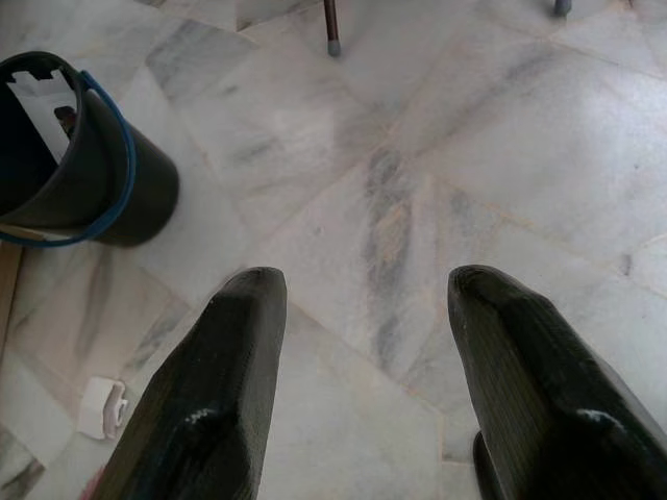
**Looking at this photo, what's the depth of the point at (212, 129)?**
~87.6 centimetres.

**I'd like the distance from the camera to the point at (519, 355).**
~6.4 centimetres.

**Given 200 centimetres, is the point at (124, 347) nearer the camera than that?**
Yes.

**How far away does the point at (174, 15) sit from the point where this was shot?**
~97.0 centimetres.

**camera-to-point at (222, 166) minus camera-to-point at (562, 244)?**
~21.7 centimetres.

**120 centimetres: is the point at (549, 175) farther than that from the camera?**
No.

